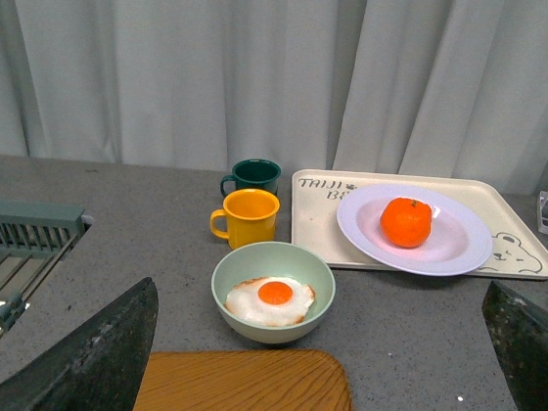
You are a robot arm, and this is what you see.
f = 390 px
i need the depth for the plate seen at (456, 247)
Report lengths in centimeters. Roughly 58.1 centimeters.
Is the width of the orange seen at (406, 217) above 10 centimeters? no
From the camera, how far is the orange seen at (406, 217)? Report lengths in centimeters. It's roughly 54.6 centimeters from the lens.
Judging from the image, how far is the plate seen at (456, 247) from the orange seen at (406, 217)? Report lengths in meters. Around 0.103 meters.
